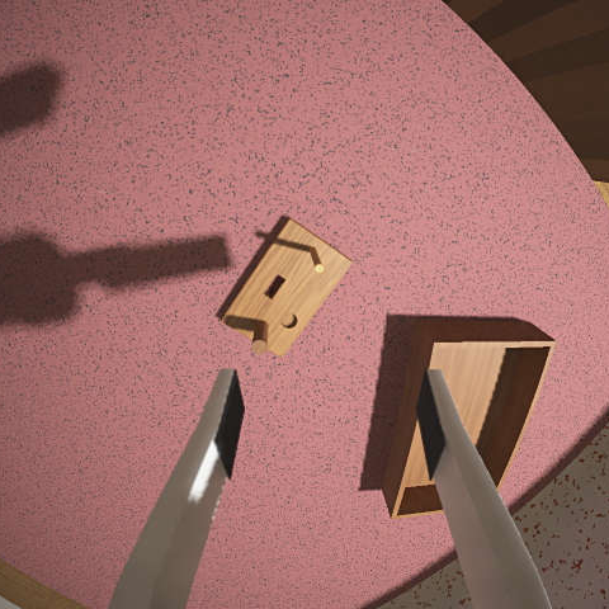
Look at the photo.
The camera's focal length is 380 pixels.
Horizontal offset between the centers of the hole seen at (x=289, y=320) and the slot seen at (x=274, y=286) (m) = 0.028 metres
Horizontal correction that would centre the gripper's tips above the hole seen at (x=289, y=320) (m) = 0.028 metres
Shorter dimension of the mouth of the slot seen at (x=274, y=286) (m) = 0.007 metres
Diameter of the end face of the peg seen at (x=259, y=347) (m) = 0.010 metres
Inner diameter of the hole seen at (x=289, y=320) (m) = 0.012 metres
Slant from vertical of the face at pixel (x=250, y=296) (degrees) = 90 degrees
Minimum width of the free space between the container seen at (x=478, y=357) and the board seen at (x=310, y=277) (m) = 0.072 metres
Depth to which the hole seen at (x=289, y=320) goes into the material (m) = 0.004 metres
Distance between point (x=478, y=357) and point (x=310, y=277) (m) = 0.164 metres
